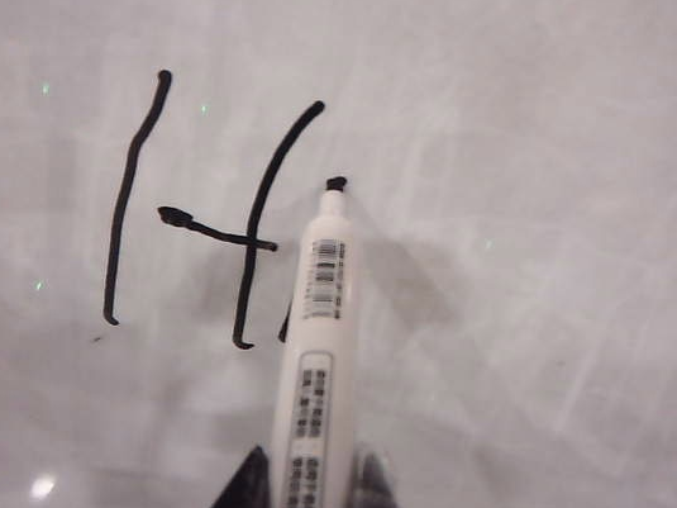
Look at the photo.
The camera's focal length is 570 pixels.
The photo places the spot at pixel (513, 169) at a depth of 15.1cm.
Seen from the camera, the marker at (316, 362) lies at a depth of 10.8cm.
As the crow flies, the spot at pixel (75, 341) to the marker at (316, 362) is 12.4cm.
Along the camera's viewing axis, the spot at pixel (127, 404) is 20.6cm out.
